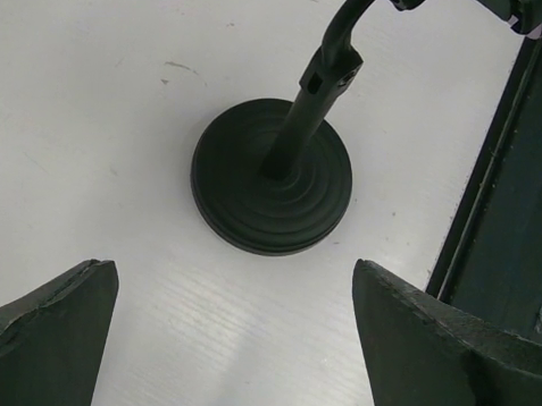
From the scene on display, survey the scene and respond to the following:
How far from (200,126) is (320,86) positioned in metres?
0.146

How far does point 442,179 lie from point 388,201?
0.154ft

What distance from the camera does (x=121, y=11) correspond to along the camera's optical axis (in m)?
0.362

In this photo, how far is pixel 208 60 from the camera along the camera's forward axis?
363mm

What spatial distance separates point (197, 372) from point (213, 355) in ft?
0.046

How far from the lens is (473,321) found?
9.9cm

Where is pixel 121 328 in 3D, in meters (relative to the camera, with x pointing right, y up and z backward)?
(-0.094, -0.078, -0.300)

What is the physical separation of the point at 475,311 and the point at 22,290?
0.982 ft

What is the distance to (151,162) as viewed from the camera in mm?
333

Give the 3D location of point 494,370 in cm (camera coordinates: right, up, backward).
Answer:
(3.1, -2.4, -7.1)

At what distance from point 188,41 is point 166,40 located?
16mm

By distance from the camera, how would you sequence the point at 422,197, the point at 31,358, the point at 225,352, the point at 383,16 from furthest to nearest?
the point at 383,16 → the point at 422,197 → the point at 225,352 → the point at 31,358

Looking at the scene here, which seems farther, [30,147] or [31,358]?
[30,147]

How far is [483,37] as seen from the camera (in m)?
0.411

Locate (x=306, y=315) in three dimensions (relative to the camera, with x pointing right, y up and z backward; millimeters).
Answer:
(22, -74, -324)

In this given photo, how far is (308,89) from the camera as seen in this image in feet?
0.743

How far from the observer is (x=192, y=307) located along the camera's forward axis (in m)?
0.311

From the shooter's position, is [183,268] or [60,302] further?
[183,268]

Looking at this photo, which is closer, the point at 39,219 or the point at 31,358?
the point at 31,358

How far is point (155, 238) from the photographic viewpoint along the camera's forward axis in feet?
1.047

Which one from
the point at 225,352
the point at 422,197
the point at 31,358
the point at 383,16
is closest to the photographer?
the point at 31,358

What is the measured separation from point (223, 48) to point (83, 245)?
0.176 m

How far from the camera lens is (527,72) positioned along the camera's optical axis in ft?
1.343
